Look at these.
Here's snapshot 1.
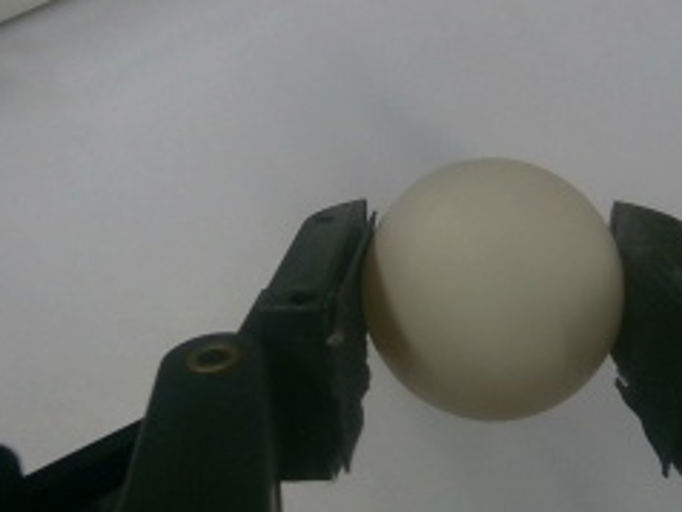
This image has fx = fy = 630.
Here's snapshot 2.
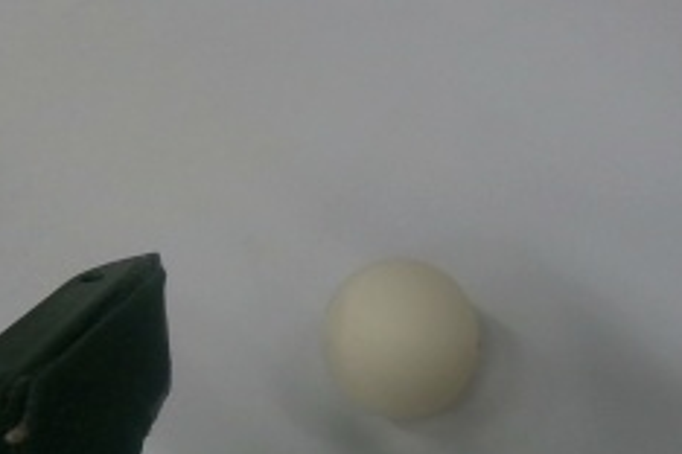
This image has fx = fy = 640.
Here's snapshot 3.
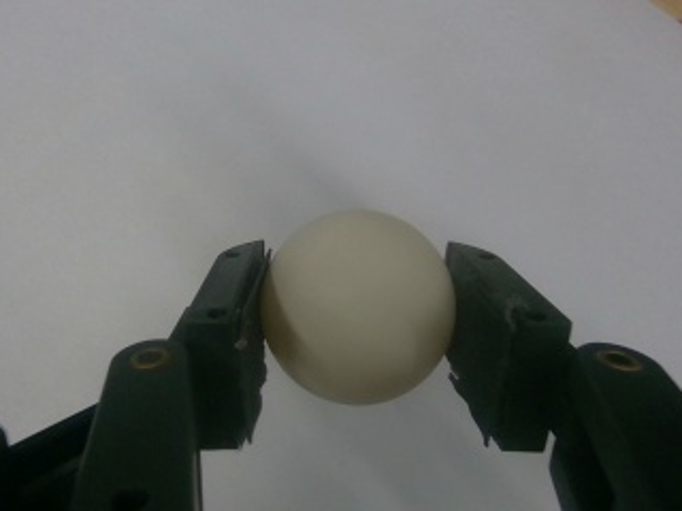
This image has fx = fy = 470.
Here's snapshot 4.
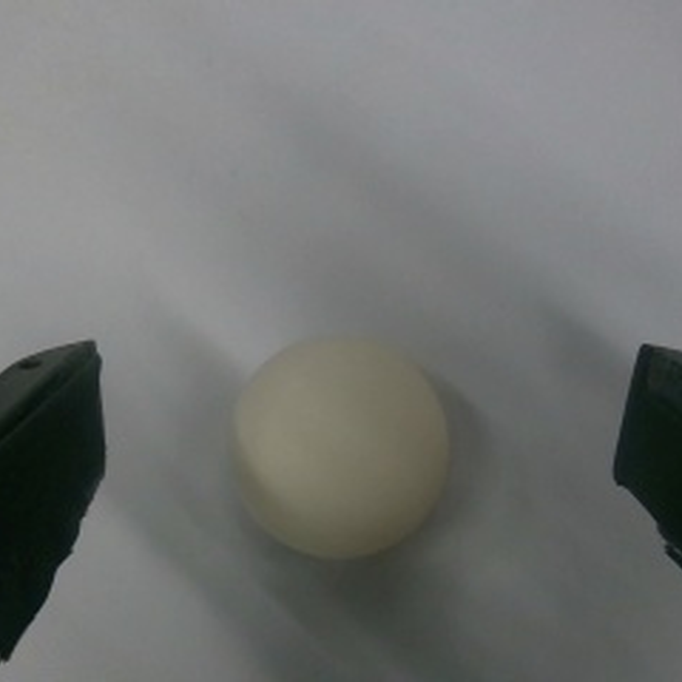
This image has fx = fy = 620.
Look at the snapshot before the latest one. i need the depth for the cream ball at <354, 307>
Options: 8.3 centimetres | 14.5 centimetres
8.3 centimetres
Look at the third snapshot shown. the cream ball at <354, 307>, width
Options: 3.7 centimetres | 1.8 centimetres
3.7 centimetres
